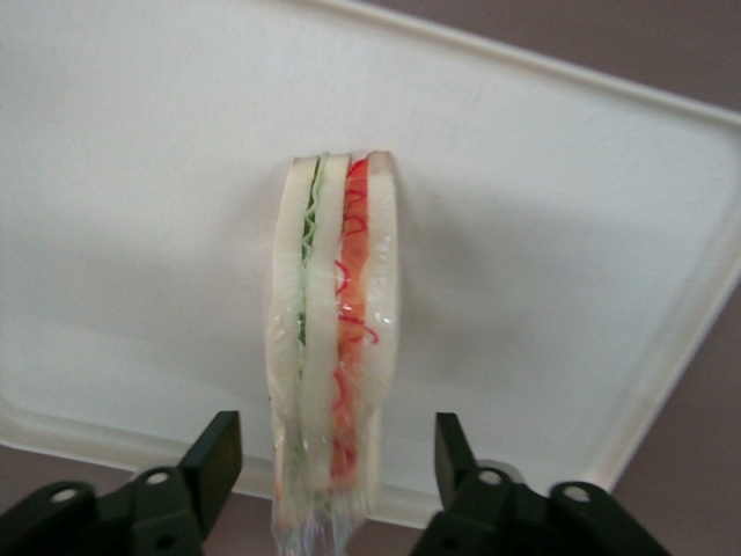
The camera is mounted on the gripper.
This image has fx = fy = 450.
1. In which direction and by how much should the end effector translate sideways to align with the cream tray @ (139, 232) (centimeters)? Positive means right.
-10.3
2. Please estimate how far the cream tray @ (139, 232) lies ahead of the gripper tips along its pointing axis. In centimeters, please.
6.9
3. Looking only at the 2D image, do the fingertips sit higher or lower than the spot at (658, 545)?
higher
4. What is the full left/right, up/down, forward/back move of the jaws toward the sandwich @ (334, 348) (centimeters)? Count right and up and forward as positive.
(-0.2, 2.9, 0.5)
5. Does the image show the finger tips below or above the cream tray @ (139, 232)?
below
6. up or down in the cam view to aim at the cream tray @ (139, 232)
up
